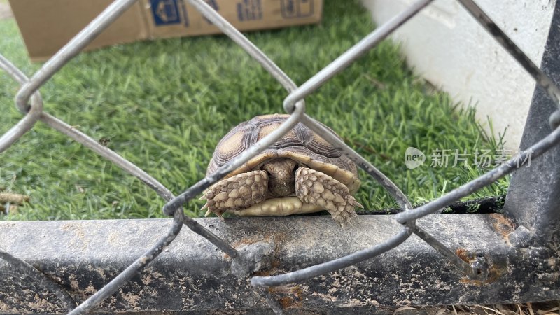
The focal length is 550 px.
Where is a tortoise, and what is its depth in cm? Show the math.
Pixel: (283, 174)
Endpoints: (208, 167), (360, 183)
Span in pixels = √((360 − 208)² + (183 − 167)²) = 153 px
Actual span ≈ 6.1 cm
Distance = focal length × actual span ÷ span in pixels = 550 × 6.1 ÷ 153 = 21.9 cm
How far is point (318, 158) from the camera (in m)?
0.226
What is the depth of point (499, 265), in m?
0.185
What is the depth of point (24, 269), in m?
0.186
